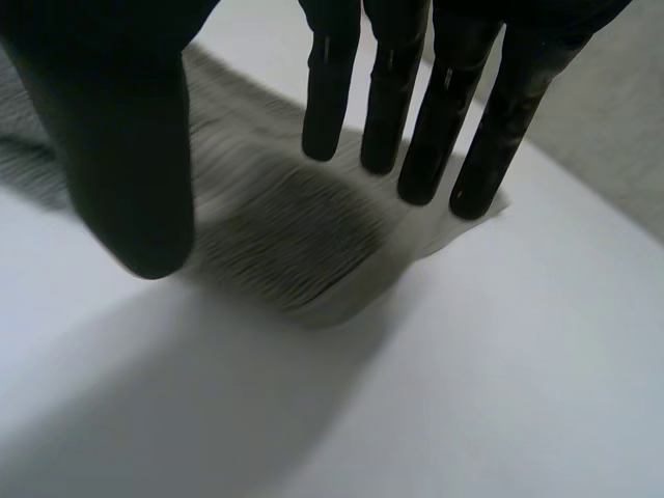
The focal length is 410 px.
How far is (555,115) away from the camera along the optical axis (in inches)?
23.18

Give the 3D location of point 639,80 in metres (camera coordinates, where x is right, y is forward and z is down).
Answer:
(0.402, 0.523, -0.213)

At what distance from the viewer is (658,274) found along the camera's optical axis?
1.670 ft

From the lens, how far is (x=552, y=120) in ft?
1.947

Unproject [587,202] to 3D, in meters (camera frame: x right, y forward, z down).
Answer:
(0.363, 0.567, -0.060)

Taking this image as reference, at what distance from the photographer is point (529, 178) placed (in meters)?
0.551

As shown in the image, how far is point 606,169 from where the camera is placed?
1.889 ft

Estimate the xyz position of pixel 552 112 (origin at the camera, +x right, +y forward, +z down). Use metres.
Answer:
(0.326, 0.590, -0.194)

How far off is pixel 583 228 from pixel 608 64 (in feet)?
0.726

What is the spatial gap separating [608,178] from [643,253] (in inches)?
4.57

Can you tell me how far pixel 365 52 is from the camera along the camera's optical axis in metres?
0.604

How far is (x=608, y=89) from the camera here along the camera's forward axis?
544 mm

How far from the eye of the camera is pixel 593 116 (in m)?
0.564

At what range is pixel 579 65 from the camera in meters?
0.553
